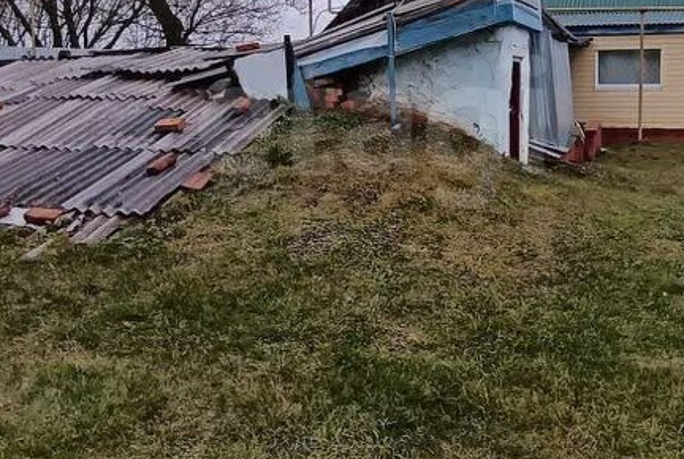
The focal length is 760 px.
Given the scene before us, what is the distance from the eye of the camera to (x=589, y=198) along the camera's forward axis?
7.76m

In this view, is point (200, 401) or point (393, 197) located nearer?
point (200, 401)

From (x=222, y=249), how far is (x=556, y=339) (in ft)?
8.23

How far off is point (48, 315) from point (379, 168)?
3412 millimetres

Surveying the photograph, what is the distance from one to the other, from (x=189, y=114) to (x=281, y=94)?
3.90ft

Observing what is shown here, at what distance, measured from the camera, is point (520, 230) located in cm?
632

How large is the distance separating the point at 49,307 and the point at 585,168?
725cm

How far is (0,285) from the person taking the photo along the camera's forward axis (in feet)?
16.8

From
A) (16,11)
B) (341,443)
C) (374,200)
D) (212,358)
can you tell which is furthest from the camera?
(16,11)

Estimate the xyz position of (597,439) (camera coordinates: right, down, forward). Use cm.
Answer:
(112, 91, 331)

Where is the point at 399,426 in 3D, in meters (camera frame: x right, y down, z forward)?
(0.27, 0.88, 3.45)

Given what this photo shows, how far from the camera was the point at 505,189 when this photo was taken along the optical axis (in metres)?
7.25

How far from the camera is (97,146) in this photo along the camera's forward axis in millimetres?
7764

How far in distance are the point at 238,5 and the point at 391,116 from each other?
52.6ft

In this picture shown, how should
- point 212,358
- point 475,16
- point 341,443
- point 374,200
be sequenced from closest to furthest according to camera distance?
point 341,443
point 212,358
point 374,200
point 475,16

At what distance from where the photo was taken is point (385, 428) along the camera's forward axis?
3440 millimetres

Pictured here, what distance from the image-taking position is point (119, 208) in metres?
6.30

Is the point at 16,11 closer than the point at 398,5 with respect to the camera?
No

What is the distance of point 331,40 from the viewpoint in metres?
9.05

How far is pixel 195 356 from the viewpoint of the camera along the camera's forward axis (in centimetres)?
417

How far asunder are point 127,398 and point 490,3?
19.6 feet

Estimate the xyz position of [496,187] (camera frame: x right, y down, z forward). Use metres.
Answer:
(1.49, -0.41, 7.21)

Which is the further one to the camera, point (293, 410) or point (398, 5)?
point (398, 5)
